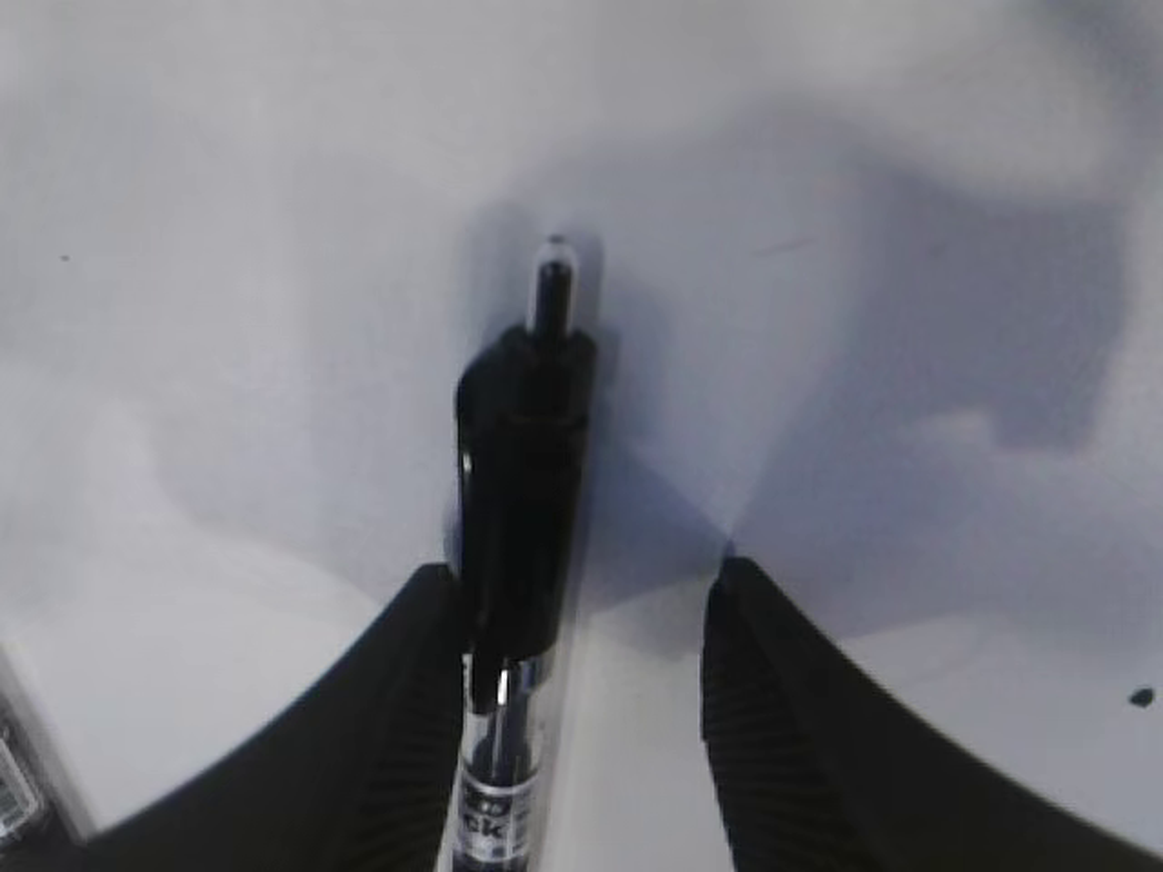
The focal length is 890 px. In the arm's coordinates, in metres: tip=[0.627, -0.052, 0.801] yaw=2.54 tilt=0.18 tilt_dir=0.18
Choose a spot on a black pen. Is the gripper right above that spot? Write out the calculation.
Black pen: at (524, 473)
Spot straight below the gripper: (576, 589)
Offset right in the image ≈ -0.006 m
Offset up in the image ≈ 0.024 m
Image right, in the arm's axes = (cos(yaw), sin(yaw)) = (cos(2.54), sin(2.54)) = (-0.824, 0.566)
Image up, in the arm's axes = (-sin(yaw), cos(yaw)) = (-0.566, -0.824)
Move = offset right × image right + offset up × image up = -0.006 × (-0.824, 0.566) + 0.024 × (-0.566, -0.824) = (-0.009, -0.023) m
Target = tip + move = (0.627, -0.052) + (-0.009, -0.023) = (0.618, -0.075) m
Length of the move = √((-0.009)² + (-0.023)²) = 0.025 m
Lined up (within 0.02 m)? 0.025 ≥ 0.02, so no
